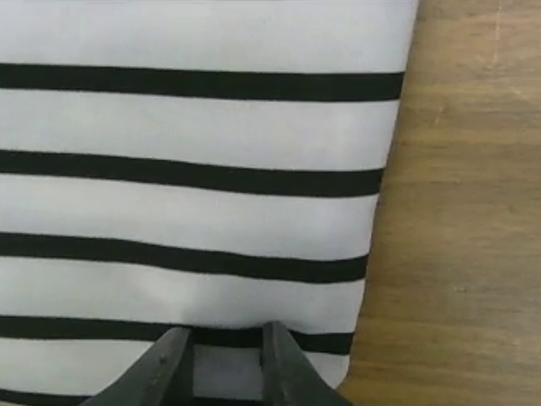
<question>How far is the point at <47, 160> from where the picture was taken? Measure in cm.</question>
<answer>14.7 cm</answer>
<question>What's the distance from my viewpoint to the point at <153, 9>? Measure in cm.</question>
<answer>13.7 cm</answer>
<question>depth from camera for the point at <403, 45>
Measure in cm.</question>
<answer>13.2 cm</answer>
